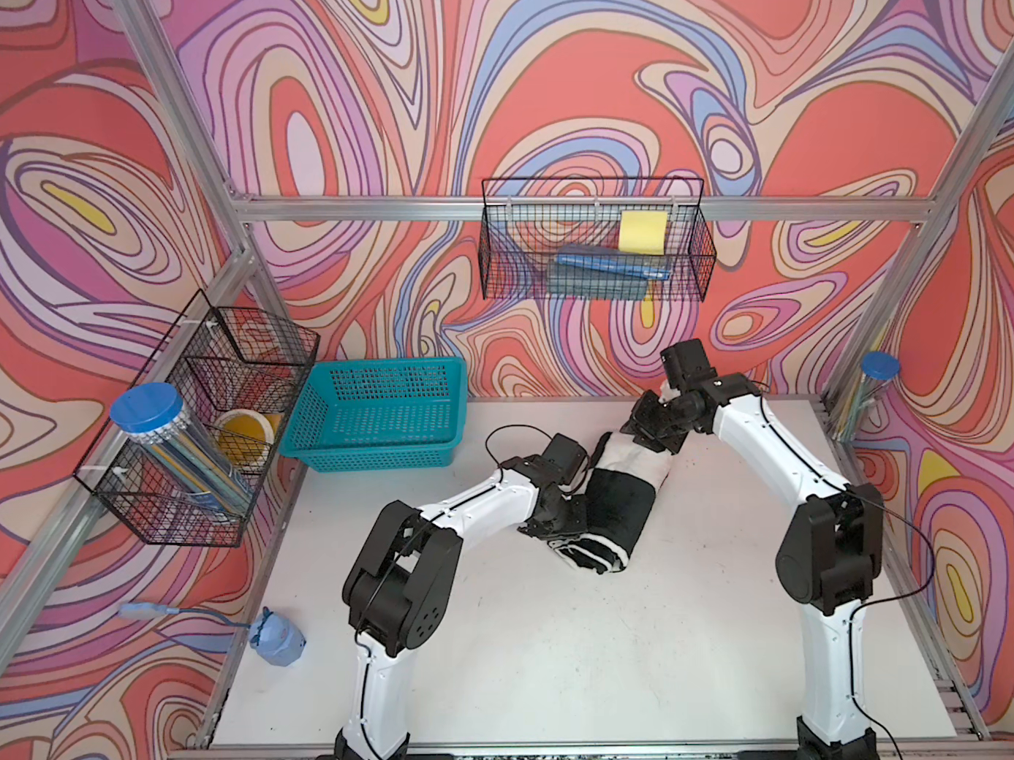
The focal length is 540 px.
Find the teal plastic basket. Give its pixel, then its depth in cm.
(409, 419), 119.4 cm
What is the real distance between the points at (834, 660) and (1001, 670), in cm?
41.4
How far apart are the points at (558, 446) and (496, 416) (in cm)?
46.6
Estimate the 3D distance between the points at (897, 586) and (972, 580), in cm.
12.7
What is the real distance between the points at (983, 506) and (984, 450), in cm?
8.7
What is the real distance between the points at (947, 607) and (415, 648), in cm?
90.1
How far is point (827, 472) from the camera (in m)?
0.59
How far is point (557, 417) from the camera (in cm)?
124.3
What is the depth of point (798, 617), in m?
0.63
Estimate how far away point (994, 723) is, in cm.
82.2
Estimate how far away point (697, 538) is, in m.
1.00
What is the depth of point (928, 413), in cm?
95.0
